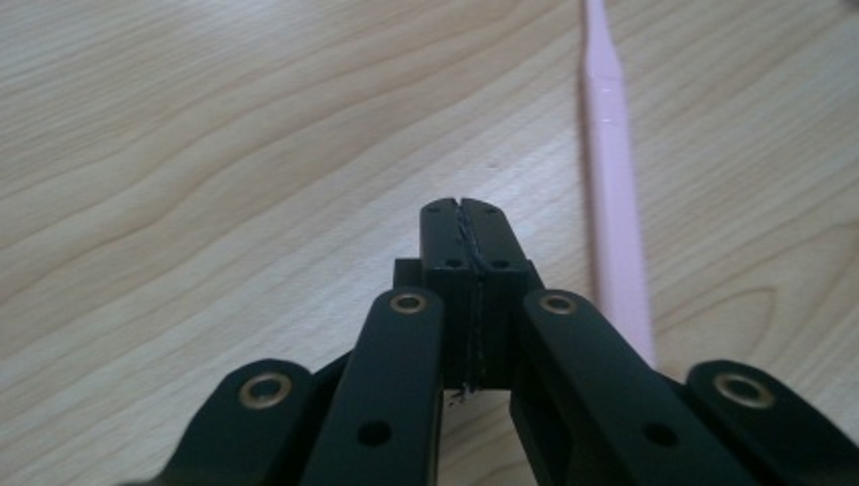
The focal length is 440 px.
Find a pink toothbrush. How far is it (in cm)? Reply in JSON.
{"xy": [620, 278], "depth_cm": 12.4}
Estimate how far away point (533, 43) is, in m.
0.15
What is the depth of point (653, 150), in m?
0.14
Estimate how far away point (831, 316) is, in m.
0.12
